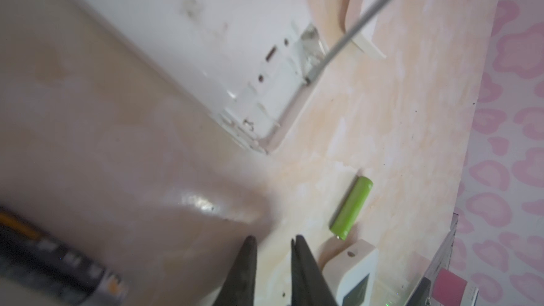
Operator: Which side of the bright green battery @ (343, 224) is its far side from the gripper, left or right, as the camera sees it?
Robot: right
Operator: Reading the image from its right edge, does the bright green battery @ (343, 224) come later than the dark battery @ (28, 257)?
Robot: no
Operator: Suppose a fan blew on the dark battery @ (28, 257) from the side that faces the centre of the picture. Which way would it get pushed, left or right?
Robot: left
